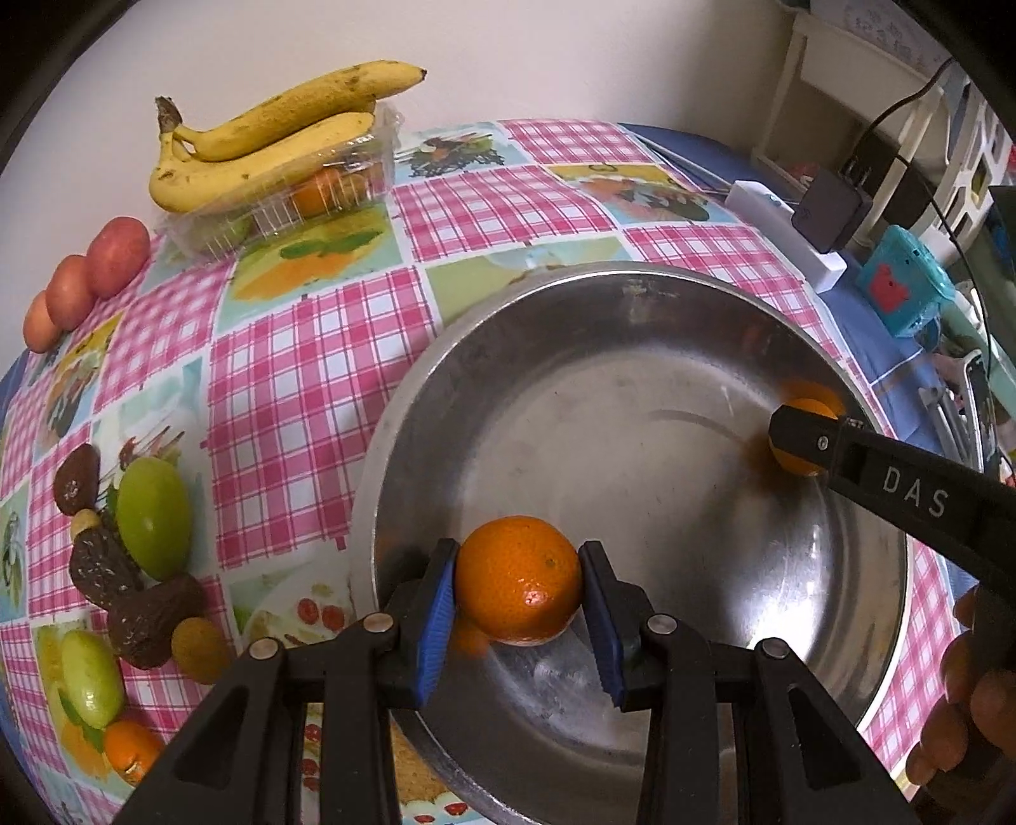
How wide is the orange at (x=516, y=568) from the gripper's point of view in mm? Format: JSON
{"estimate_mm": 35}
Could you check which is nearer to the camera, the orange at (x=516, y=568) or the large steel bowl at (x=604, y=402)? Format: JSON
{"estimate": "orange"}
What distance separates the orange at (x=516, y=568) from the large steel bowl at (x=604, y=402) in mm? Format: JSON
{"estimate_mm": 89}
